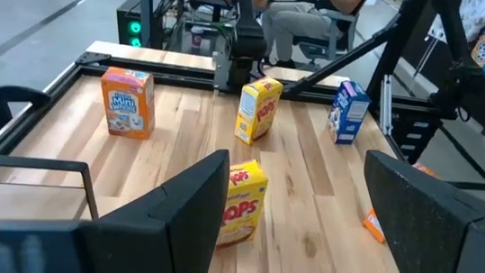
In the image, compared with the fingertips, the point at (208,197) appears lower.
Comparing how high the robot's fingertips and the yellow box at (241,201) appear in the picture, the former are higher.
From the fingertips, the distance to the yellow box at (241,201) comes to 276mm.
